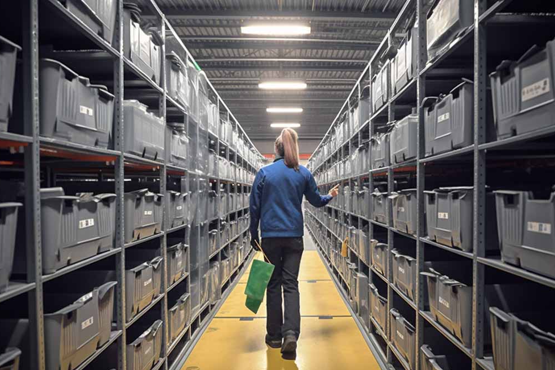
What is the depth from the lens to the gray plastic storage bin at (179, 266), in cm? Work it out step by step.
Edge pixels: (177, 243), (177, 281)
Real size across the line of sight ≈ 32.5 cm
Size in the image = 281 - 243 = 38 px
Focal length ≈ 350 px
Depth = focal length · real size / size in the image = 350 · 32.5 / 38 = 299.3 cm
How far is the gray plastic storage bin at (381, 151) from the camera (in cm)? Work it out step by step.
Edge pixels: (380, 134), (381, 167)
Real size across the line of sight ≈ 29.0 cm
Size in the image = √((381 - 380)² + (167 - 134)²) = 33 px
Depth = focal length · real size / size in the image = 350 · 29.0 / 33 = 307.6 cm
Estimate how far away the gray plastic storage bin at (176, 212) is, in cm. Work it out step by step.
Edge pixels: (173, 191), (172, 228)
Real size across the line of sight ≈ 32.0 cm
Size in the image = √((173 - 172)² + (228 - 191)²) = 37 px
Depth = focal length · real size / size in the image = 350 · 32.0 / 37 = 302.7 cm
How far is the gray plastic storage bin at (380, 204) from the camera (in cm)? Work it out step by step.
Edge pixels: (376, 188), (377, 221)
Real size across the line of sight ≈ 29.6 cm
Size in the image = √((377 - 376)² + (221 - 188)²) = 33 px
Depth = focal length · real size / size in the image = 350 · 29.6 / 33 = 313.9 cm
